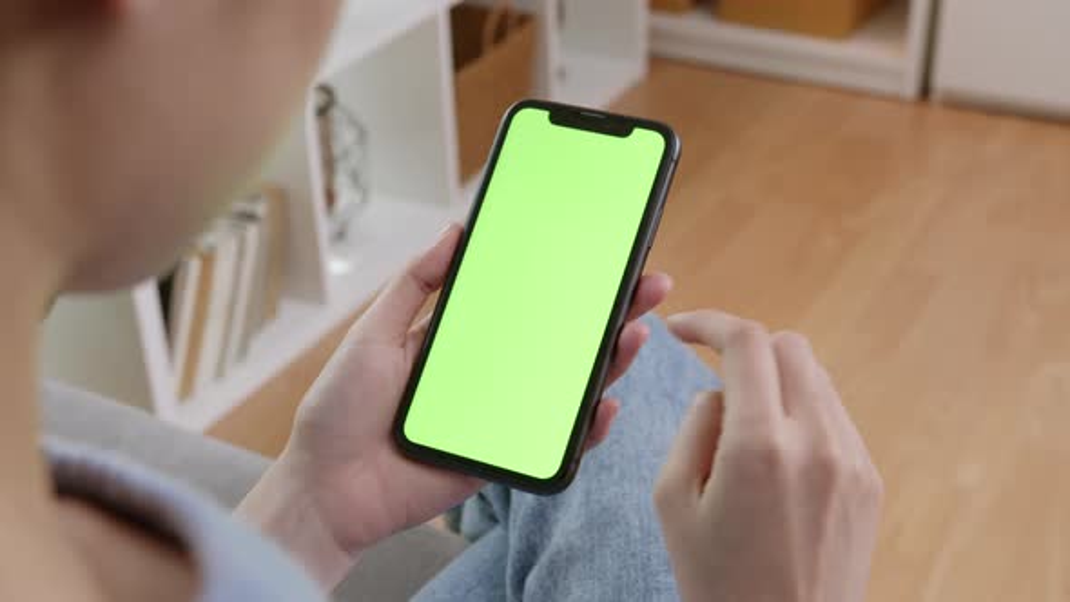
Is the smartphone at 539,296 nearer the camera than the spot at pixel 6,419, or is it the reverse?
the spot at pixel 6,419

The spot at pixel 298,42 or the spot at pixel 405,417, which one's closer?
the spot at pixel 298,42

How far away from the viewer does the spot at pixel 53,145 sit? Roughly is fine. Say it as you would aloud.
forty-two centimetres

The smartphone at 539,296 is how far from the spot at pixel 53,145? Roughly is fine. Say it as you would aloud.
thirty-four centimetres

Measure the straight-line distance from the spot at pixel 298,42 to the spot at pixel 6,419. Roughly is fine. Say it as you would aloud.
ten centimetres

